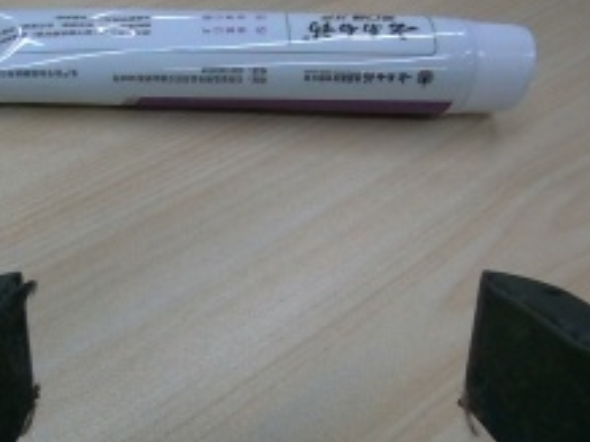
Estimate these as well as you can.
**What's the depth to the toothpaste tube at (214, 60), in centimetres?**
approximately 17.9 cm

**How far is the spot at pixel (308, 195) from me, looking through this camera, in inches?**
approximately 7.0 in

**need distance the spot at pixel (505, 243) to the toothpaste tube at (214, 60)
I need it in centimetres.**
approximately 10.2 cm

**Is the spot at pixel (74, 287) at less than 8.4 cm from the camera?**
nope

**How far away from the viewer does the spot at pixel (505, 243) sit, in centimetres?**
approximately 18.2 cm

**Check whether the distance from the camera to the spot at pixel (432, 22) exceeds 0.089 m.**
yep

